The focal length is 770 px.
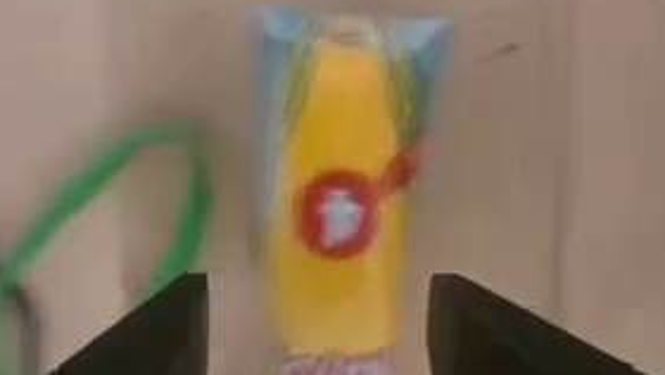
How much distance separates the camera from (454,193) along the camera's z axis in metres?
0.159

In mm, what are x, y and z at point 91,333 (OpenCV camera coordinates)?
(-51, 31, 161)

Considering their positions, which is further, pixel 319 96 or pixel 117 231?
pixel 117 231

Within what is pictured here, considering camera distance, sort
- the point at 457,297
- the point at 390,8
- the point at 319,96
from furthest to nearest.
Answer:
1. the point at 390,8
2. the point at 319,96
3. the point at 457,297

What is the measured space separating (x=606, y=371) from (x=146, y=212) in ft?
0.332

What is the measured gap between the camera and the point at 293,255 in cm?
13.0

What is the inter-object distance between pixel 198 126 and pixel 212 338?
45 mm

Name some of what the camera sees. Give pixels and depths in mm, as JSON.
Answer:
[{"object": "glossy yellow crayon packet", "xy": [333, 236], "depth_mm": 129}]

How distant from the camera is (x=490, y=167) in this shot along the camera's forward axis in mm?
158

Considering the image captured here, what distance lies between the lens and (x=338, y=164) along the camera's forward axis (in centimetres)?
12.8

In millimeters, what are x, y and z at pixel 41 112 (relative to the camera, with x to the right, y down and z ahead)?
(-58, -15, 149)

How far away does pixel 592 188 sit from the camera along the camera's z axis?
160 mm

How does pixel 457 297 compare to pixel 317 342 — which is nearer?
pixel 457 297

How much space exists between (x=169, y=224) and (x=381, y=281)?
0.048 metres

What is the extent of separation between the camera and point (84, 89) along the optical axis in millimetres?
149

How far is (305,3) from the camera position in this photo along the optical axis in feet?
0.486

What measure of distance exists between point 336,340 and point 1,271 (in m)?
0.074

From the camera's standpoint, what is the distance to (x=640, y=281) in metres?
0.166
